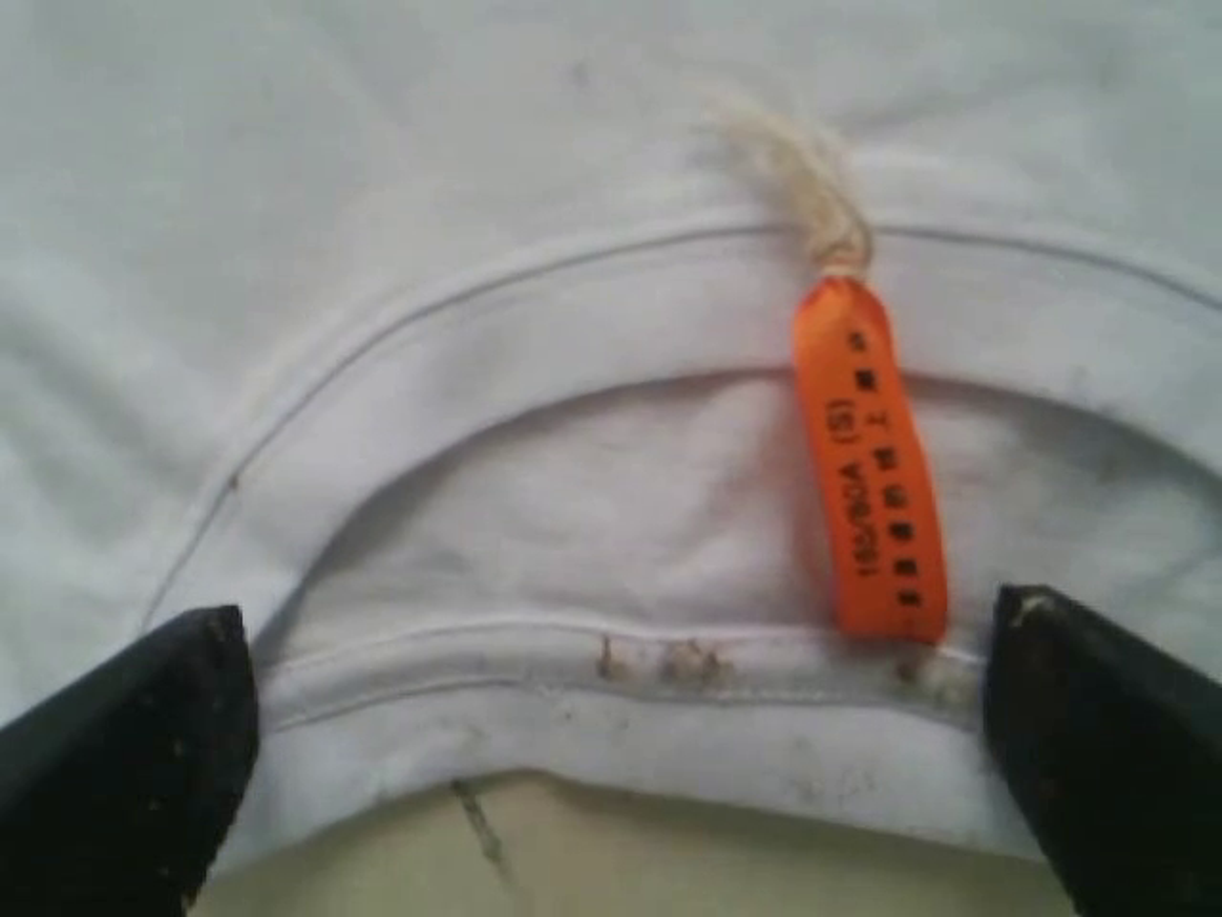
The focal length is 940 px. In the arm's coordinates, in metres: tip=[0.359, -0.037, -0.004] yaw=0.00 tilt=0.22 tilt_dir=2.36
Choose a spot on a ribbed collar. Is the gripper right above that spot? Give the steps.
Ribbed collar: at (573, 669)
Where the gripper would land: (634, 625)
Error right in the picture ≈ -0.009 m
Error up in the picture ≈ -0.007 m
Picture right, in the arm's axes = (cos(yaw), sin(yaw)) = (cos(0.00), sin(0.00)) = (1.000, 0.000)
Picture up, in the arm's axes = (-sin(yaw), cos(yaw)) = (0.000, 1.000)
Move = error right × picture right + error up × picture up = -0.009 × (1.000, 0.000) + (-0.007) × (0.000, 1.000) = (-0.009, -0.007) m
Goal = tip + move = (0.359, -0.037) + (-0.009, -0.007) = (0.350, -0.044) m
Distance to move = √((-0.009)² + (-0.007)²) = 0.011 m
Lined up (within 0.02 m)? 0.011 < 0.02, so yes
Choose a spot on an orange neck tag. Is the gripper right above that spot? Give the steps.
Orange neck tag: at (869, 459)
Where the gripper would land: (634, 625)
Error right in the picture ≈ 0.029 m
Error up in the picture ≈ 0.028 m
Picture right, in the arm's axes = (cos(yaw), sin(yaw)) = (cos(0.00), sin(0.00)) = (1.000, 0.000)
Picture up, in the arm's axes = (-sin(yaw), cos(yaw)) = (0.000, 1.000)
Move = error right × picture right + error up × picture up = 0.029 × (1.000, 0.000) + 0.028 × (0.000, 1.000) = (0.029, 0.028) m
Goal = tip + move = (0.359, -0.037) + (0.029, 0.028) = (0.388, -0.009) m
Distance to move = √(0.029² + 0.028²) = 0.040 m
Lined up (within 0.02 m)? 0.040 ≥ 0.02, so no
